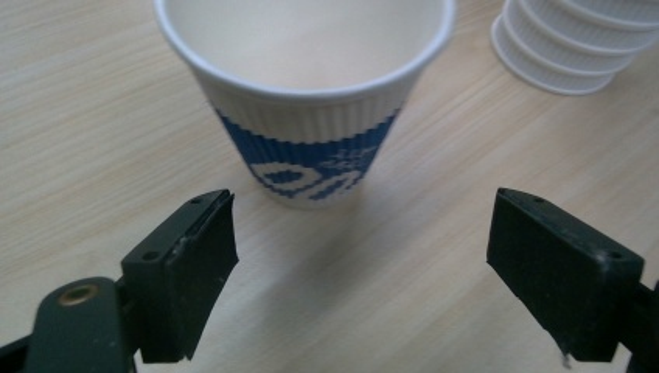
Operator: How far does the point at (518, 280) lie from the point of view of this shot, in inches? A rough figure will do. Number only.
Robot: 3
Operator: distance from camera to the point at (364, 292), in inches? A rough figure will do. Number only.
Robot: 6
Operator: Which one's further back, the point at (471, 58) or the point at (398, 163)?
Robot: point at (471, 58)
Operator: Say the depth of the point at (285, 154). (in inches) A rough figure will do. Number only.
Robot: 4
